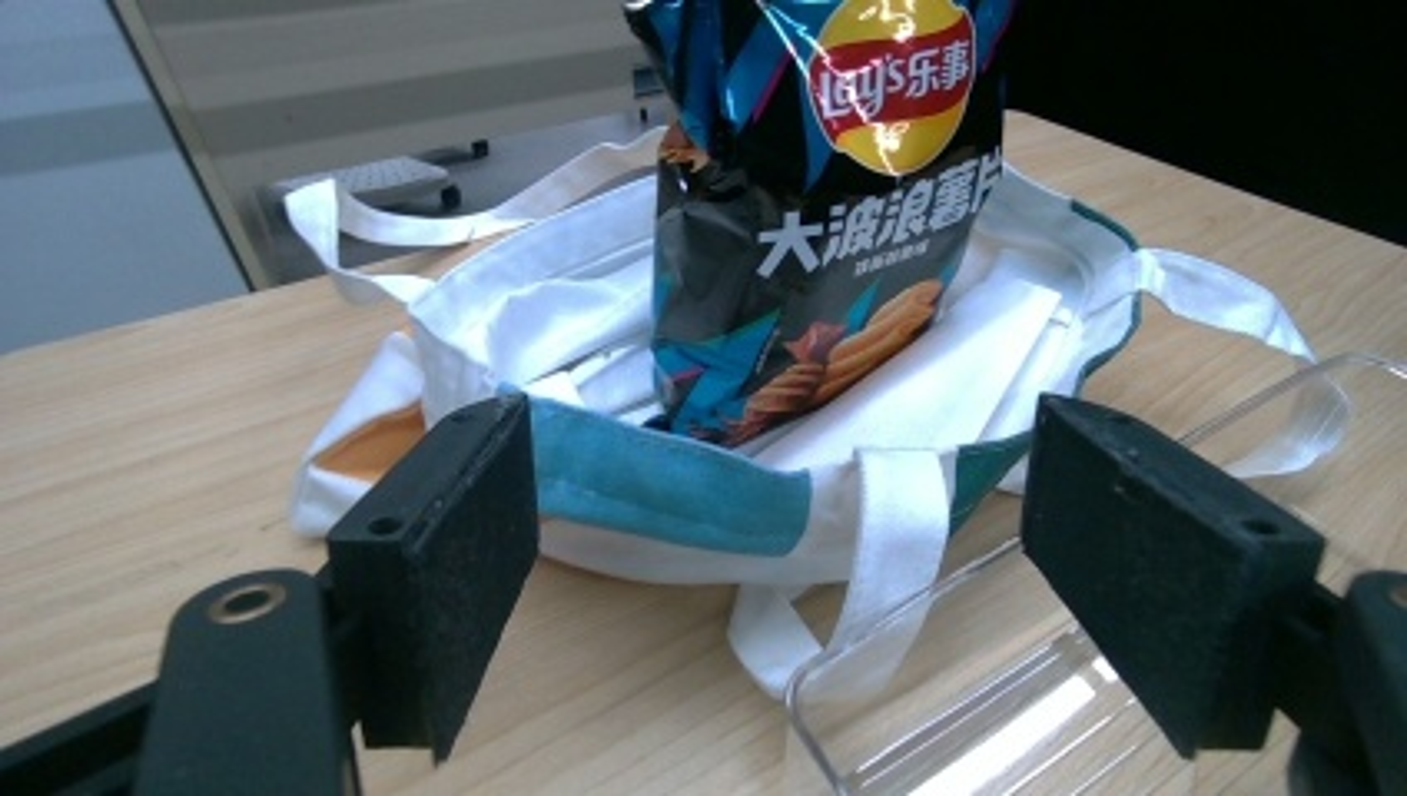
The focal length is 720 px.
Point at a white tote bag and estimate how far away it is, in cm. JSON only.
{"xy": [665, 499], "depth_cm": 19.6}
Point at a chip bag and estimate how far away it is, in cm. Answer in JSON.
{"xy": [831, 200], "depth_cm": 22.3}
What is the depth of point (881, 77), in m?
0.22
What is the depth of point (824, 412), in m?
0.28
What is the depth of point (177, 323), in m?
0.41
